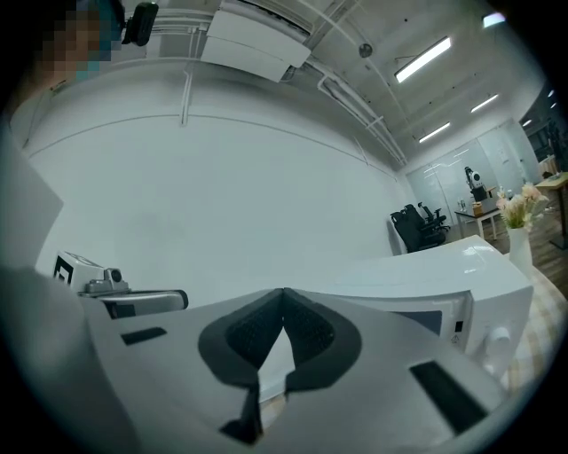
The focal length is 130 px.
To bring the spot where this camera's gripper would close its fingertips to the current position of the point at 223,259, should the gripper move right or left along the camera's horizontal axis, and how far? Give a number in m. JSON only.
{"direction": "left", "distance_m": 0.262}

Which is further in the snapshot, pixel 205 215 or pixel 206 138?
pixel 206 138

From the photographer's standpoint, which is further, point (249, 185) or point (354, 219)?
point (354, 219)

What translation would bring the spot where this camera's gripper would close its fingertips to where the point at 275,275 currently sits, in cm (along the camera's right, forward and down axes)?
(-3.4, 55.0, 21.0)

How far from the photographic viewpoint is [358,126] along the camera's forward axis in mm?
2409

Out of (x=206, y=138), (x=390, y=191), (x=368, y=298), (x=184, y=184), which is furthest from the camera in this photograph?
(x=390, y=191)

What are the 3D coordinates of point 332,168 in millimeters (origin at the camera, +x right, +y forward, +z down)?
(507, 1292, -572)

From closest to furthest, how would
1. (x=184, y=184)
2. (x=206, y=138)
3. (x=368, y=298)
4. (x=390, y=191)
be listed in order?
(x=368, y=298), (x=184, y=184), (x=206, y=138), (x=390, y=191)

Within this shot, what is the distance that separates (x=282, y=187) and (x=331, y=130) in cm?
157.0

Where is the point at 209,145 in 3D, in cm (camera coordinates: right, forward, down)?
(-44.2, 67.9, -46.9)

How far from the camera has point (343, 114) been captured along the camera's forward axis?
216.4 centimetres

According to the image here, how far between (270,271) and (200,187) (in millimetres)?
550

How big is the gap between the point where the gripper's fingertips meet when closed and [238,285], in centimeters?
53.8

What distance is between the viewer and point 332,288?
31.8cm

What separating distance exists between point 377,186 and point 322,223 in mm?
1759

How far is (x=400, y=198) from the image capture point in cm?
285.9

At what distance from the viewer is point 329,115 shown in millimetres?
1934

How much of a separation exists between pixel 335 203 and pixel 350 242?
358 mm

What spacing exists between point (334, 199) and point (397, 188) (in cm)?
331.7

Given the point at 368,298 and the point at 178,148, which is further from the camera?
the point at 178,148

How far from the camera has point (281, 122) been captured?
111.9cm

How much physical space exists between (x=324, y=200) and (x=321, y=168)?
14.23 inches

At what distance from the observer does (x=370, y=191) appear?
167.9 centimetres

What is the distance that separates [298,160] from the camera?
1.047m

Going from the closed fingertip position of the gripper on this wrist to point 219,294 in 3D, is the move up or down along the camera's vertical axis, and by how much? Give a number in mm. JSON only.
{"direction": "down", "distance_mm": 252}

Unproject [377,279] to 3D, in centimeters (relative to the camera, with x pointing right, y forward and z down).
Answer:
(22.4, 26.8, 13.4)

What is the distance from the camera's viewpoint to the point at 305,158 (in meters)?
1.106
